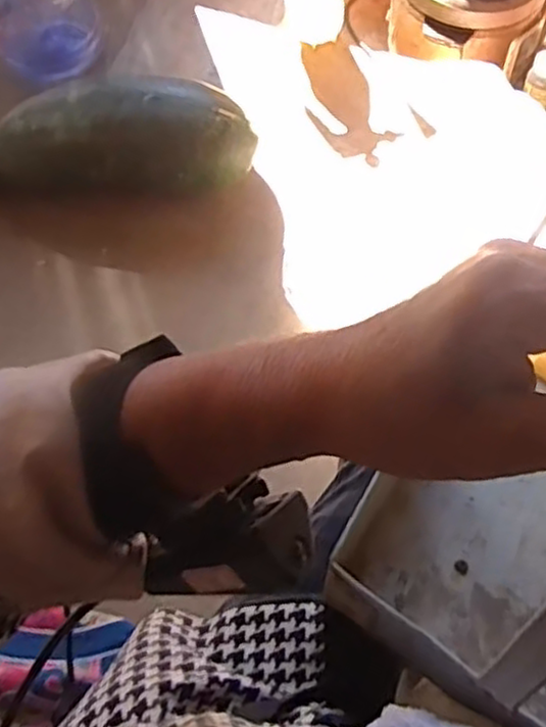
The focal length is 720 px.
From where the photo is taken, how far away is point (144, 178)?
3.980ft

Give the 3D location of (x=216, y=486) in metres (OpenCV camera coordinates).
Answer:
(-0.018, 0.042, 0.266)

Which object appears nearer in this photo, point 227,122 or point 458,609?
point 458,609

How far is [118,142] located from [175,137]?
0.308ft

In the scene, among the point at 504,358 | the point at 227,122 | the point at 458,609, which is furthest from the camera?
the point at 227,122

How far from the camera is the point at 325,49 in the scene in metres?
1.40

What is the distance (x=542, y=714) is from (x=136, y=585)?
34.7 centimetres

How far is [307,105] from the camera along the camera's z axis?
53.61 inches

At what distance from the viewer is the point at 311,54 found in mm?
1400

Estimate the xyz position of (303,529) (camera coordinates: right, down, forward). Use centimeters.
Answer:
(1.4, 6.2, 28.7)

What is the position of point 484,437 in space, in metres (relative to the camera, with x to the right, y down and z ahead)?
(0.059, 0.020, 0.194)

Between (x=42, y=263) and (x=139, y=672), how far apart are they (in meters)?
0.95

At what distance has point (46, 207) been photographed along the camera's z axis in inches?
49.71

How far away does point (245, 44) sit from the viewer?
1420mm

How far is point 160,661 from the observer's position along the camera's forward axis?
48.4 centimetres

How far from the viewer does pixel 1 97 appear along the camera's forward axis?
1.51 metres

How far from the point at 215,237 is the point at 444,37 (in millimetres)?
525

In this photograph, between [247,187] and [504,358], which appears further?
[247,187]

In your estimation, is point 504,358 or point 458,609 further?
point 458,609

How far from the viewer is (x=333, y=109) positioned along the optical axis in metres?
1.35

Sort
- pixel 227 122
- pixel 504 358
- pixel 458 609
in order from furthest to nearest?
pixel 227 122 → pixel 458 609 → pixel 504 358

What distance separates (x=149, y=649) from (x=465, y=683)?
20.1cm
